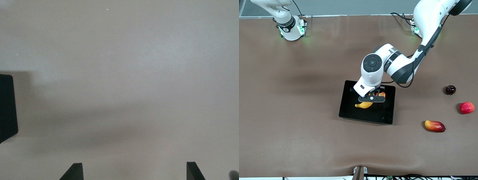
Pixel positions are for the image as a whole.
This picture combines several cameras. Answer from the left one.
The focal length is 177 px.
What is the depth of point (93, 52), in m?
0.634
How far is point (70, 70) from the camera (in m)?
0.643
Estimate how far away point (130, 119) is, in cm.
66.9
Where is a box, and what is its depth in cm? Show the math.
Location: (6, 106)
Endpoints: (9, 75), (9, 138)
Size in pixels = 138 − 75 = 63 px
Physical size ≈ 22.4 cm
Depth = focal length × physical size / size in pixels = 177 × 22.4 / 63 = 62.9 cm
